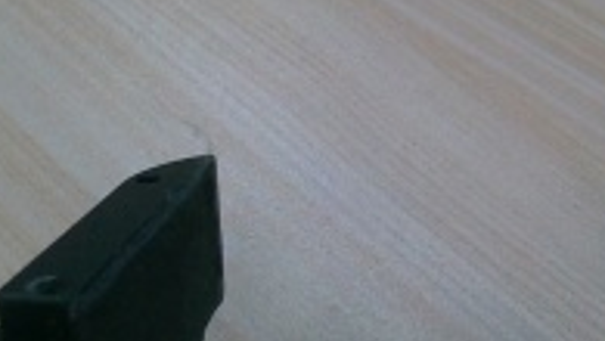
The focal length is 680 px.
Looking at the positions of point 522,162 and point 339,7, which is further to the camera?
point 339,7

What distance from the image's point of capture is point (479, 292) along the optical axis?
0.407 ft

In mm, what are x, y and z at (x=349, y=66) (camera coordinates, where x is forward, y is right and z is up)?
(153, 11, 24)

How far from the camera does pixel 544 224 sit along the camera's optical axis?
0.433 ft

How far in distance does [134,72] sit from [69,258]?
86 millimetres

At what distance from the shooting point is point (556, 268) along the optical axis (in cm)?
12.7

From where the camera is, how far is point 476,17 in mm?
164

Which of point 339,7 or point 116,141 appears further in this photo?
point 339,7

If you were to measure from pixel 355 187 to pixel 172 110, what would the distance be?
41 millimetres

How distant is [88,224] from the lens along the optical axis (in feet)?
0.252

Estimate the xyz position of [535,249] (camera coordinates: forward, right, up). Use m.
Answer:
(0.129, 0.046, -0.016)

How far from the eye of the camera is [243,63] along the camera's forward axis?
15.3cm

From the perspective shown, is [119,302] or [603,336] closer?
[119,302]

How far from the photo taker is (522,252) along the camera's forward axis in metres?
0.129

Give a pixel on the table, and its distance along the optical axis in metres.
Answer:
(485, 66), 0.155 metres

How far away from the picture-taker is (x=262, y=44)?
156mm

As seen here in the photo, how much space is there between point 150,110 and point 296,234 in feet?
0.135

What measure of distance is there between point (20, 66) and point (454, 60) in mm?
94
